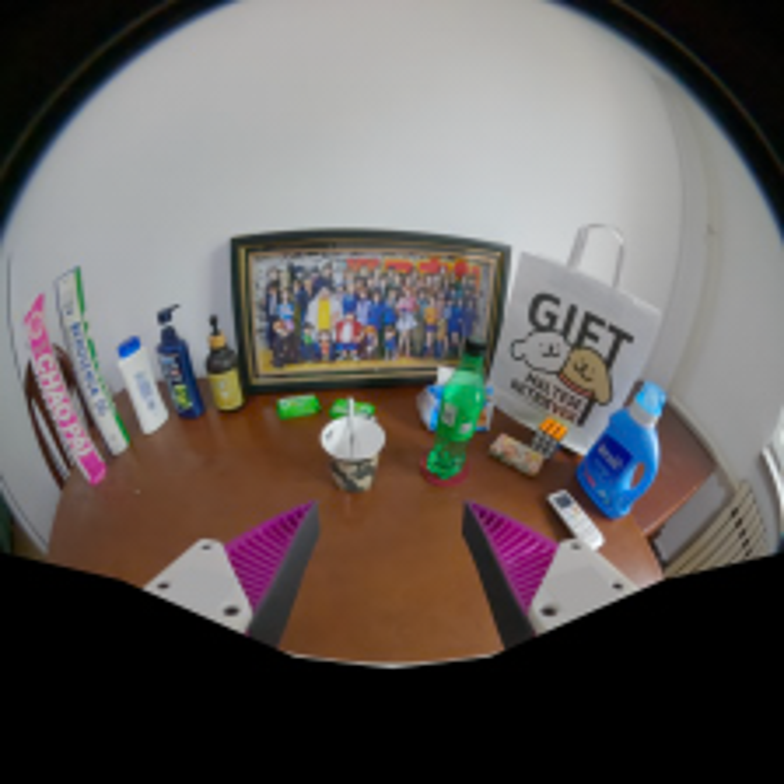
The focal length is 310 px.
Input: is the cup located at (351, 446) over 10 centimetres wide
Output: No
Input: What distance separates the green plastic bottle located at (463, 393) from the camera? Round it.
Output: 40 centimetres
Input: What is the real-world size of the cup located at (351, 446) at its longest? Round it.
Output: 12 centimetres
